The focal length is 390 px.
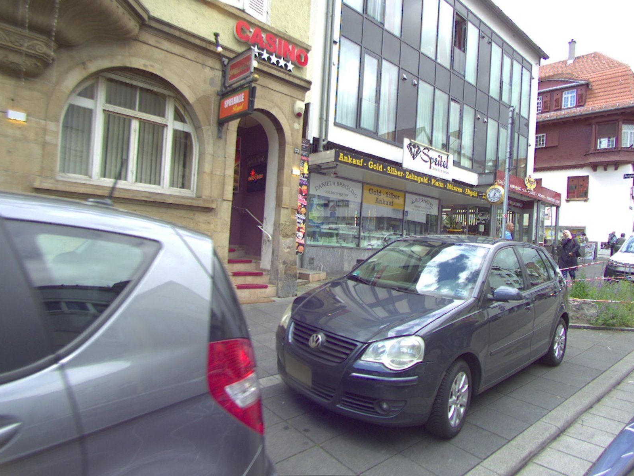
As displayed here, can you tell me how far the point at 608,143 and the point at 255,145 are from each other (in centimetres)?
2718

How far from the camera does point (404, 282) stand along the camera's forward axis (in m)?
4.79

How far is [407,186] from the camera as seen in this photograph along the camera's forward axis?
14.1 metres

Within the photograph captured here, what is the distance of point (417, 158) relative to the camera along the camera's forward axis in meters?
13.1

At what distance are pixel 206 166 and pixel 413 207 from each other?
33.7ft

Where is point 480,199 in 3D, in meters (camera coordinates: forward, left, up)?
(16.09, -6.75, 1.53)

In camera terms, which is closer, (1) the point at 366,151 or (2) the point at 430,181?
(1) the point at 366,151

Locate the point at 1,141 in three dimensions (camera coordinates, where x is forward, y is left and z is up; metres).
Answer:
(4.83, 3.84, 1.13)

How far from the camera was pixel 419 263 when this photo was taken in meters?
4.95

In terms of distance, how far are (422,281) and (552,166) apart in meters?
28.3

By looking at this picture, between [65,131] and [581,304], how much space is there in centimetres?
865

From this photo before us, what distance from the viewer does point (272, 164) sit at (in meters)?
7.88

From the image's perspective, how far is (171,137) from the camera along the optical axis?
6.43 metres

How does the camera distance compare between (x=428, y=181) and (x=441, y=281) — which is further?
(x=428, y=181)

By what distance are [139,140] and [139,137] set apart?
4 cm

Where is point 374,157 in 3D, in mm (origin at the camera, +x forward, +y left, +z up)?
(13275, -1957, 2624)

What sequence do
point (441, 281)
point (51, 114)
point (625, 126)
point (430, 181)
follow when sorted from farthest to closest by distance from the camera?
point (625, 126) > point (430, 181) > point (51, 114) > point (441, 281)

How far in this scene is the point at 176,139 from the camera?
698cm

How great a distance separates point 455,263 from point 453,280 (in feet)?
0.67

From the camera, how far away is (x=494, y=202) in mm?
15209

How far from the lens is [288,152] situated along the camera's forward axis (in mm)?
7573

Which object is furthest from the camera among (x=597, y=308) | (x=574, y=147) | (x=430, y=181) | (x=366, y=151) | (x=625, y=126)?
(x=574, y=147)
